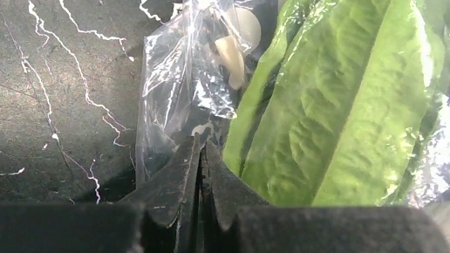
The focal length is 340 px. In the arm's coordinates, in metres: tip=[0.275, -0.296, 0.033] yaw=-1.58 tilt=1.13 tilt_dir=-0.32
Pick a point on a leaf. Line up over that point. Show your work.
Leaf: pixel (337, 133)
Where the gripper would land: (179, 149)
Offset right in the image ≈ 0.041 m
Offset up in the image ≈ 0.006 m
Image right, in the arm's axes = (cos(yaw), sin(yaw)) = (cos(-1.58), sin(-1.58)) = (-0.009, -1.000)
Image up, in the arm's axes = (-sin(yaw), cos(yaw)) = (1.000, -0.009)
Move = offset right * image right + offset up * image up = 0.041 * (-0.009, -1.000) + 0.006 * (1.000, -0.009) = (0.006, -0.041) m
Target = tip + move = (0.275, -0.296) + (0.006, -0.041) = (0.281, -0.337) m
Distance to move = sqrt(0.006^2 + (-0.041)^2) = 0.041 m
Lined up before moving (within 0.02 m)? 0.041 >= 0.02, so no
